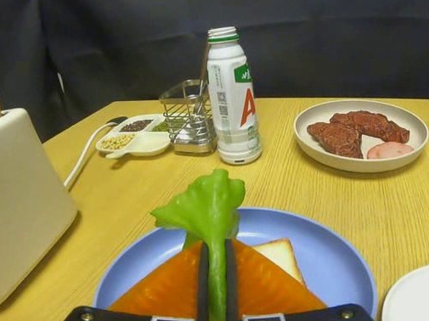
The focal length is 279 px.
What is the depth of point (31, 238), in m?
0.211
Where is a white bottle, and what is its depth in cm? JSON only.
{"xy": [233, 102], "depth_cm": 34.8}
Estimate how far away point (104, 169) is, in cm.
42.0
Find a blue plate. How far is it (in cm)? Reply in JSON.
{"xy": [334, 262], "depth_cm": 18.0}
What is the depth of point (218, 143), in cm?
39.2
